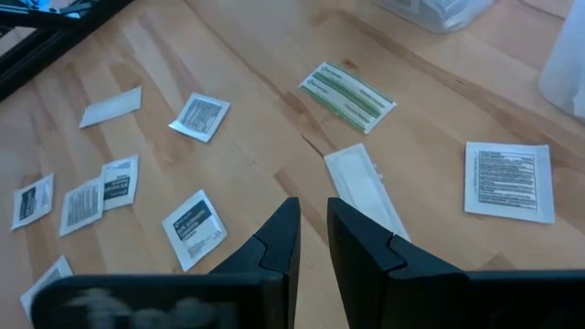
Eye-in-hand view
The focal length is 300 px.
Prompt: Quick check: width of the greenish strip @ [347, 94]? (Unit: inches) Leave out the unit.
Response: 1.6

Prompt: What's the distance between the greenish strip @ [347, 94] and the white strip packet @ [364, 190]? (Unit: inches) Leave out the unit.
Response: 3.7

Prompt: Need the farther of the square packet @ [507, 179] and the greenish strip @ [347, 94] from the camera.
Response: greenish strip

